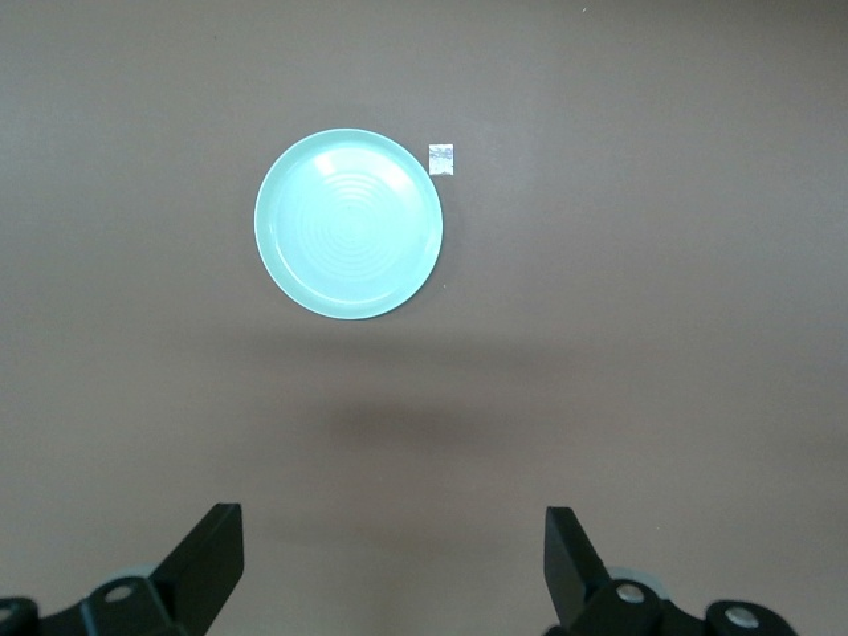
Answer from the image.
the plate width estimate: 7.3 in
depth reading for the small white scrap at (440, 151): 19.9 in
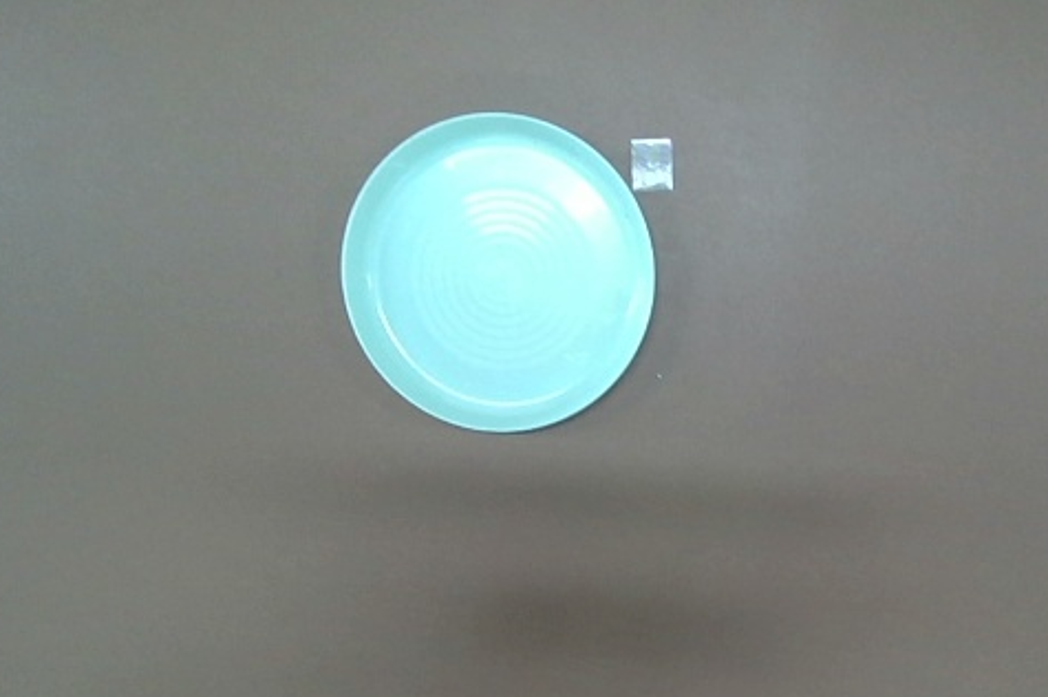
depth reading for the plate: 20.1 in
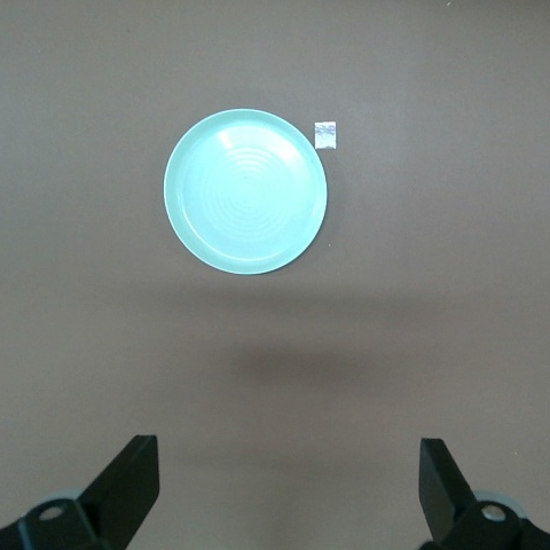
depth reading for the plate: 20.1 in
